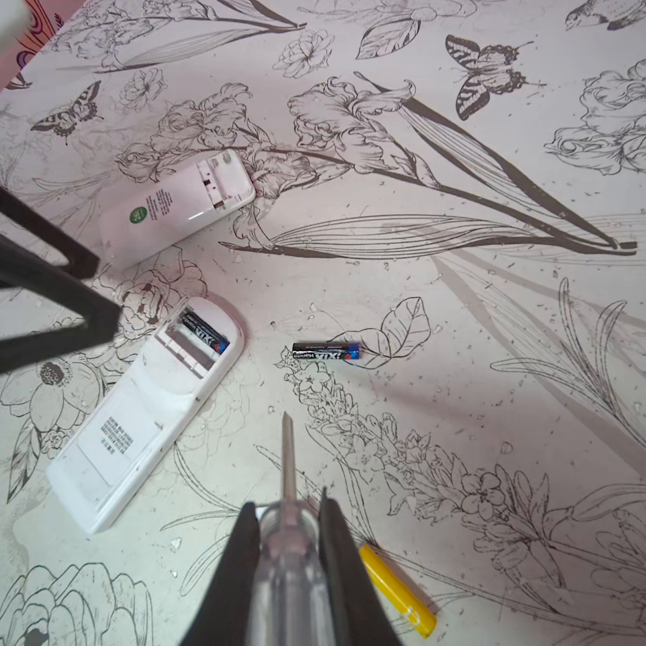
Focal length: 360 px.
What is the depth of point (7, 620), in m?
0.217
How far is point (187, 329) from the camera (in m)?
0.250
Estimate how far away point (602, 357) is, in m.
0.203
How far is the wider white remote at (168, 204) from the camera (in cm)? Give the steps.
Physical span ≈ 5.1 cm
Opposite edges: (156, 183), (186, 237)
Span in pixels = sqrt((186 - 156)^2 + (237 - 183)^2) = 62 px
Distance from the camera = focal length * physical span / span in pixels = 360 * 5.1 / 62 = 29.6 cm
